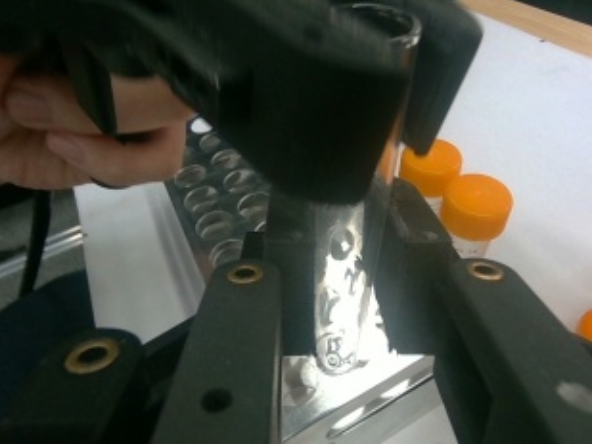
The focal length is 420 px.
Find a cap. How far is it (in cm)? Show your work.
Position in the image: (478, 199)
Opposite edges: (445, 197), (507, 218)
Span in the image = √((507 - 445)² + (218 - 197)²) = 65 px
True span ≈ 1.9 cm
Depth = focal length × true span / span in the image = 420 × 1.9 / 65 = 12.3 cm
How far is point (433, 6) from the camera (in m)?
0.061
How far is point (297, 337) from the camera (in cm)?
8.1
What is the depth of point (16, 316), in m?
0.314
